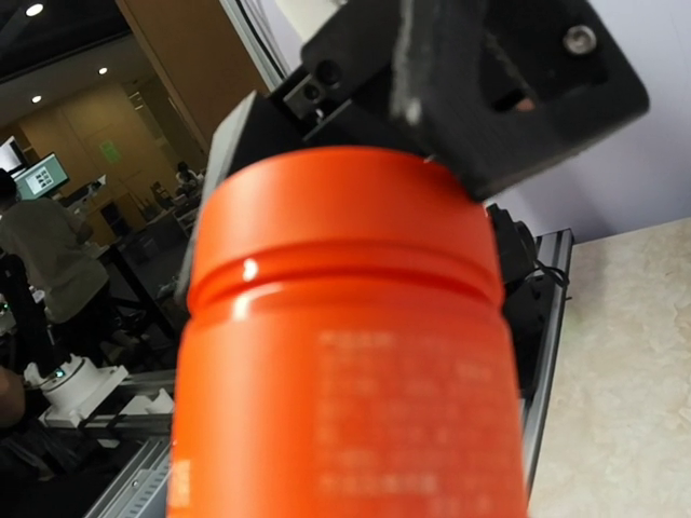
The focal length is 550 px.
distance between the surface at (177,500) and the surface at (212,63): 1.57 metres
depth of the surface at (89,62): 4.53 metres
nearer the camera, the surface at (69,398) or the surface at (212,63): the surface at (69,398)
